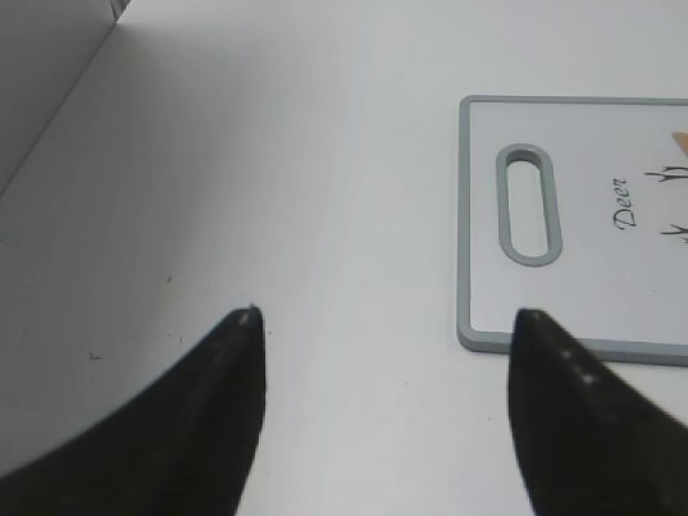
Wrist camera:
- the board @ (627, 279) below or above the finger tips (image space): Above
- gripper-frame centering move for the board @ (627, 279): Right: 16 centimeters / down: 12 centimeters
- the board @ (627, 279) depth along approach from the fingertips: 25 centimeters
